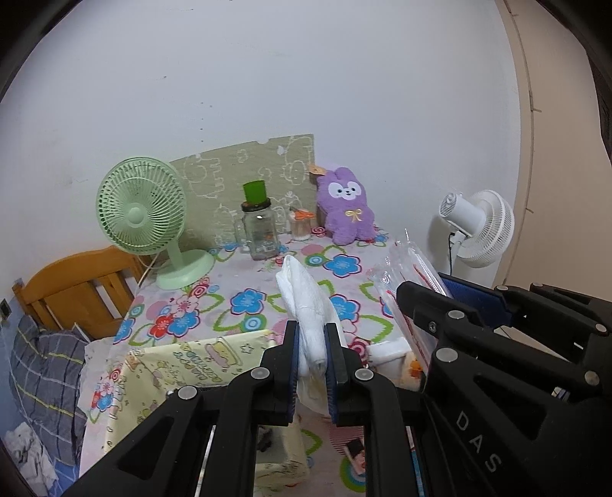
What distance is the purple plush bunny at (345, 208) from the camera at (cm)? Digits only.
Answer: 57.2
How far would I have to move to get from the small toothpick jar at (300, 226) to the purple plush bunny at (345, 208) in a straight line (cm)? Digits only.
Answer: 12.7
Work out how far the folded white cloth at (306, 302) is from the camera's viewpoint. Give it in cm. Digits only.
Answer: 12.7
Tell me how far into the scene the floral table at (245, 302) sits, measured from the camera. Give it in cm. Digits only.
Answer: 43.7
Can you see whether the green desk fan at (145, 214) or the small toothpick jar at (300, 226) is farther from the camera?
Answer: small toothpick jar
What distance is the yellow fabric box at (184, 367) from the camera at (cm)? Digits only.
Answer: 23.7
